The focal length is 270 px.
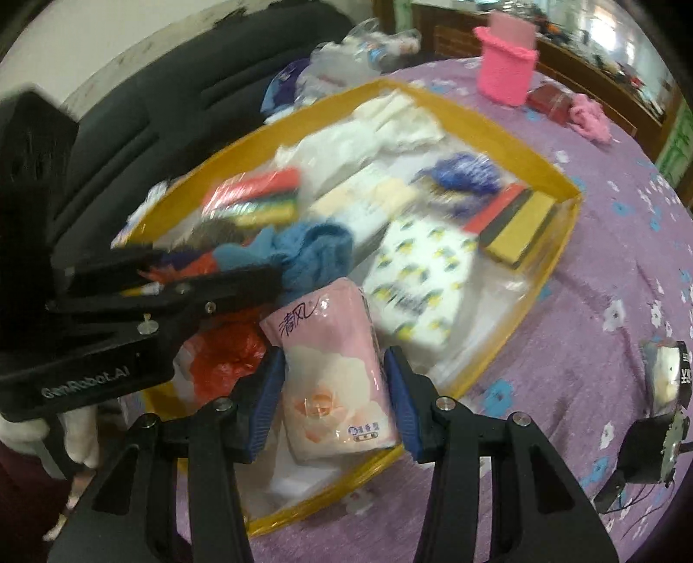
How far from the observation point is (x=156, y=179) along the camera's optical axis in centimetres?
73.1

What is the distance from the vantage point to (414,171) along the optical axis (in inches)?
7.14

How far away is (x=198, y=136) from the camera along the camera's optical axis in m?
0.747

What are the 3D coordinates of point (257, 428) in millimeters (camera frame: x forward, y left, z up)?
(74, 24, -46)

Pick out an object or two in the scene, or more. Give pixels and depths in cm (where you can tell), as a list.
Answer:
- purple flowered tablecloth (607, 269)
- patterned tissue pack (416, 277): 12.8 cm
- pink tissue pack (336, 368): 10.7 cm

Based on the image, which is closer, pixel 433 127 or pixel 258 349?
pixel 258 349

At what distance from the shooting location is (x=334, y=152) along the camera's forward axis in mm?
184

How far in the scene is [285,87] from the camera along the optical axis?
2.595 feet

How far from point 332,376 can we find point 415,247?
0.078 metres

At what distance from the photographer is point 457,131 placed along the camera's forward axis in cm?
19.7

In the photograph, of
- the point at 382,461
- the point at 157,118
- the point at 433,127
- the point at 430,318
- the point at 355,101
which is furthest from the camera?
the point at 157,118

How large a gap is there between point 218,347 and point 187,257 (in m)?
0.049

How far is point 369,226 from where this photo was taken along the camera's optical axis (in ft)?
0.498

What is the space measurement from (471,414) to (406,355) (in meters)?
0.061

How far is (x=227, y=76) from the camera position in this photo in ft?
2.273

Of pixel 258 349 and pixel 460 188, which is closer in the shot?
pixel 258 349

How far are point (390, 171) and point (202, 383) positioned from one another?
186 mm

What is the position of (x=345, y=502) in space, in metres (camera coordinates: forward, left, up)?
(0.106, -0.007, -0.114)
